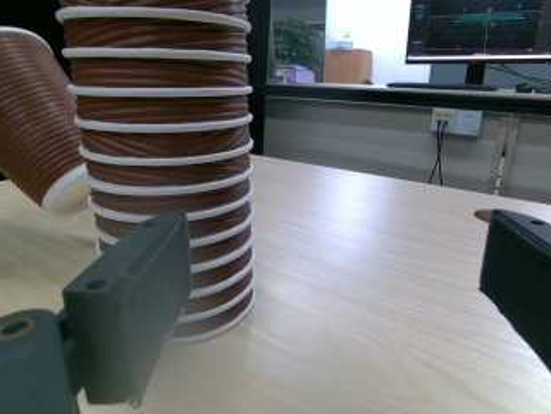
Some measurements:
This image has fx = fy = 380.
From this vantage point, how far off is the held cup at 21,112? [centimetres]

24.9 cm.

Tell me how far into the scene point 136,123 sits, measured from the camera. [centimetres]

16.4 cm.

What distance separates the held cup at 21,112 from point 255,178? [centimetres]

30.5 cm.

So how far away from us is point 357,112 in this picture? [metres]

1.536 m.

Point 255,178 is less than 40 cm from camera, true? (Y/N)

N.

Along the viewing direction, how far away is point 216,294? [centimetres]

20.0 cm.

